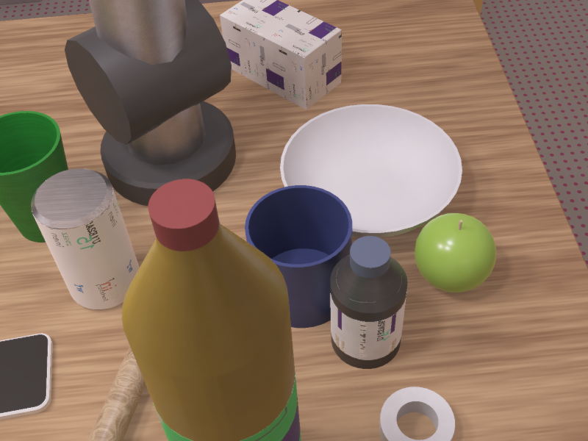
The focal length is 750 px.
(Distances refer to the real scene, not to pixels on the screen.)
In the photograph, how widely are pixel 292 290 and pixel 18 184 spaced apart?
0.852 ft

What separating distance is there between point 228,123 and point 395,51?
24.8cm

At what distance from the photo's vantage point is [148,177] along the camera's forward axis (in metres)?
0.733

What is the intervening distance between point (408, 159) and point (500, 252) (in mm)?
139

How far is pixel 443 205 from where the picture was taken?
68.2cm

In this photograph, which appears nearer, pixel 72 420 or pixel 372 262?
pixel 372 262

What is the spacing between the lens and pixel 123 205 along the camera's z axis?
0.758 m

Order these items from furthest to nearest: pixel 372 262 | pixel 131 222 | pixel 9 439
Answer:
pixel 131 222
pixel 9 439
pixel 372 262

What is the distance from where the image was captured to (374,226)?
0.719m

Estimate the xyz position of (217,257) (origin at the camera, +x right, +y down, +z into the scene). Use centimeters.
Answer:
(-3.6, 1.7, 34.8)

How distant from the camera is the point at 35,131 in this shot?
707mm

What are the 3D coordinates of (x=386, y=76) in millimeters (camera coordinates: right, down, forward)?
(108, -169, 874)

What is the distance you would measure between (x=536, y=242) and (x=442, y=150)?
0.424ft

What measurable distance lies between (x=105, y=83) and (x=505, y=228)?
0.393m

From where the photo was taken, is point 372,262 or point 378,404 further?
point 378,404

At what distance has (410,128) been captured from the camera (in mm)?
770

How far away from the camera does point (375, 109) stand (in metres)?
0.777

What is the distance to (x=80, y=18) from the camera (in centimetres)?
97.9

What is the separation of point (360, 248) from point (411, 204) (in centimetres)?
19.6

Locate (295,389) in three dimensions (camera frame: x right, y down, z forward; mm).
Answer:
(1, 102, 453)

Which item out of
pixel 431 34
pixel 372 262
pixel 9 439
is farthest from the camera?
pixel 431 34

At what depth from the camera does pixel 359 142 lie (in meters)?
0.784

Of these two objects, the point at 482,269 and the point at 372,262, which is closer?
the point at 372,262
